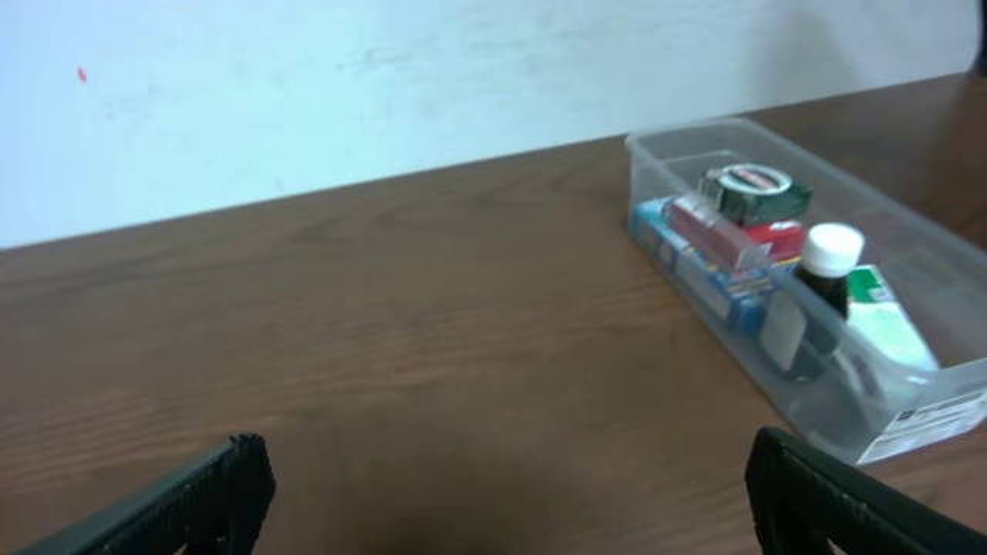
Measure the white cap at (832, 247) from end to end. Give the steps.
True size ≈ 3.5 cm
Edges: (823, 277), (841, 224)
Size in pixels = √((841 − 823)² + (277 − 224)²) = 56 px
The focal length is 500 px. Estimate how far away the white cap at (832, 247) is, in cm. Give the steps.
Depth = focal length × true size ÷ size in pixels = 500 × 3.5 ÷ 56 = 31.2 cm
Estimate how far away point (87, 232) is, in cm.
58.2
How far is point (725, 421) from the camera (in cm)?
33.9
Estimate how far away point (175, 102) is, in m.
0.528
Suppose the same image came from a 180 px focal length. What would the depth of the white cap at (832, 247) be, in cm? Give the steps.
Depth = focal length × true size ÷ size in pixels = 180 × 3.5 ÷ 56 = 11.2 cm
